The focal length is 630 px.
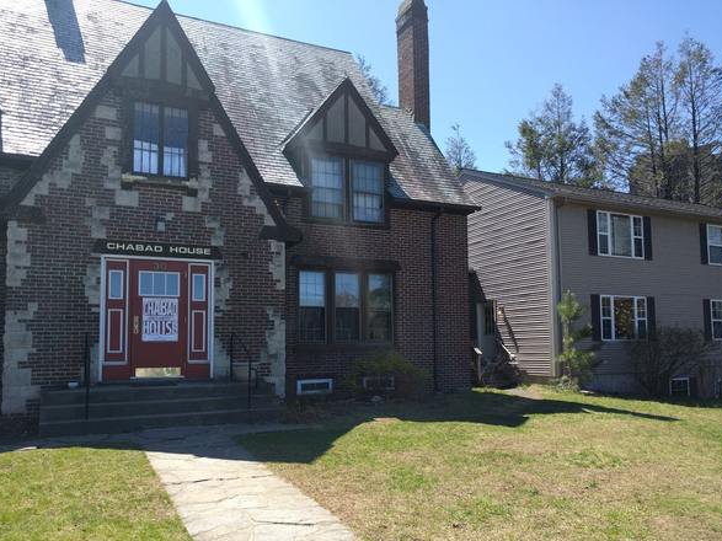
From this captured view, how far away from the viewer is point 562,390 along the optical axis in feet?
57.6

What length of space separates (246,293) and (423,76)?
32.9ft

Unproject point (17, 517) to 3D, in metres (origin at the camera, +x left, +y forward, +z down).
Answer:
(2.97, 5.51, 2.13)

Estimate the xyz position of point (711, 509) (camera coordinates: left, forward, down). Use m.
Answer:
(-3.51, 6.19, 2.39)

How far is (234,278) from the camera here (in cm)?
1201

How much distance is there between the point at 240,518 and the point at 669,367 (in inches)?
628

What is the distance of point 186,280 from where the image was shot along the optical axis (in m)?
11.7

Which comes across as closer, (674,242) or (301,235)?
(301,235)

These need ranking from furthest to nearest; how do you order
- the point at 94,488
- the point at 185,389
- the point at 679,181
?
the point at 679,181 > the point at 185,389 > the point at 94,488

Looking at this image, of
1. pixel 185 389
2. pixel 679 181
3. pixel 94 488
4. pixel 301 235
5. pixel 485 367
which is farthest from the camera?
pixel 679 181

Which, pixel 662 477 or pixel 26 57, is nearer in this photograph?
pixel 662 477

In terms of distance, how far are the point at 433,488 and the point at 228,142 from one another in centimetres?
799

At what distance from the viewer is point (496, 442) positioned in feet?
30.6

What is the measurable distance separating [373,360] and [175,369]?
423 centimetres

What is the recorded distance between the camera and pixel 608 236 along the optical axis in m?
19.7

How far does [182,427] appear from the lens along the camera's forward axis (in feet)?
32.7

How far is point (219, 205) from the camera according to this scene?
1197 centimetres

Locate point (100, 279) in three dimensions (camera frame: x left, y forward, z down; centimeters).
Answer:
(450, 1098, 16)

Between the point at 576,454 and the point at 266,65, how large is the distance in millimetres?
13095

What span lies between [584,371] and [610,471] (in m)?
10.8

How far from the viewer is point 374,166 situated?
49.4ft

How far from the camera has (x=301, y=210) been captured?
14056 mm

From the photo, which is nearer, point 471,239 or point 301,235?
point 301,235
